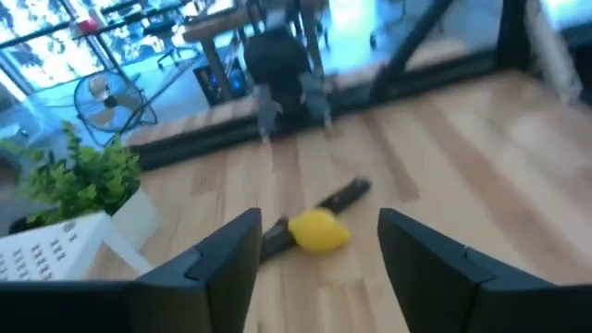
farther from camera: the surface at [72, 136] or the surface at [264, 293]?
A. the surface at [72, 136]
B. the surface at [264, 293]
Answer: A
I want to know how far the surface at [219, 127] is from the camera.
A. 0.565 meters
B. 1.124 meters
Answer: A
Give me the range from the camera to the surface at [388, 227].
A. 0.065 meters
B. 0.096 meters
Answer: B
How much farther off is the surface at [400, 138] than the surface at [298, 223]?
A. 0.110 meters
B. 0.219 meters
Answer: A
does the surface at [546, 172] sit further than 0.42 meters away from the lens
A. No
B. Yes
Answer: A
